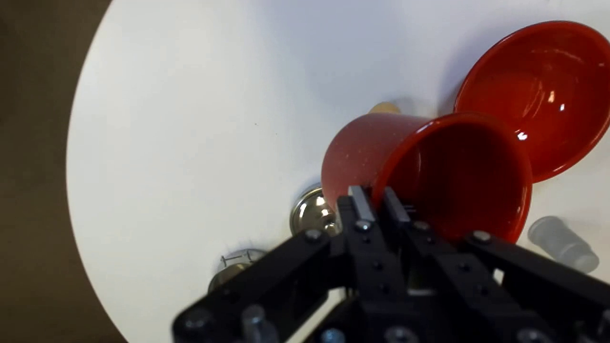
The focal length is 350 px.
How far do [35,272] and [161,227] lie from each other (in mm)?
1336

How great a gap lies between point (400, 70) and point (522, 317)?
338mm

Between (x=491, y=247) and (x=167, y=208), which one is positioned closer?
(x=491, y=247)

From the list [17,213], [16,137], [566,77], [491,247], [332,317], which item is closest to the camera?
[332,317]

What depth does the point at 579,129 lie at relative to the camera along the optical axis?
36.0cm

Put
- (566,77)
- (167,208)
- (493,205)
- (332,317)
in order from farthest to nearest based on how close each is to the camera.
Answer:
(167,208) > (566,77) > (493,205) > (332,317)

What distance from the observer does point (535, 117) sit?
0.38 m

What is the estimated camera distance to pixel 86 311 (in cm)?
149.2

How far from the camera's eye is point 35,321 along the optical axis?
148.7 centimetres

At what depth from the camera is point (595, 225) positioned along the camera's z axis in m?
0.48

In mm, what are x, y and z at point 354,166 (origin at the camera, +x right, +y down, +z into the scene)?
(26, -3, 188)

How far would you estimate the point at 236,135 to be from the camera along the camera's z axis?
39.9 centimetres

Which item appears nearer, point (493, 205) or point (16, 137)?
point (493, 205)

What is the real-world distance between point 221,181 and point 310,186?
10.8 centimetres

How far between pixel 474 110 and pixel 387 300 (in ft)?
1.14

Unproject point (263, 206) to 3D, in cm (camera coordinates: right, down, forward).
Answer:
(-5.3, 4.3, 44.1)

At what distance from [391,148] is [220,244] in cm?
35.5

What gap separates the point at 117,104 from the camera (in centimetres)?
37.9

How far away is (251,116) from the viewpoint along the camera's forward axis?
15.39 inches

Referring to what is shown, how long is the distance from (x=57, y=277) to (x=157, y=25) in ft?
4.83

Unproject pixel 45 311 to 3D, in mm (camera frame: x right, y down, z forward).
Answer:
(-1093, 586, 1473)

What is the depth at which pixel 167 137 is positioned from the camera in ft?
1.30

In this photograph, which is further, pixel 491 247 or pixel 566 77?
pixel 566 77
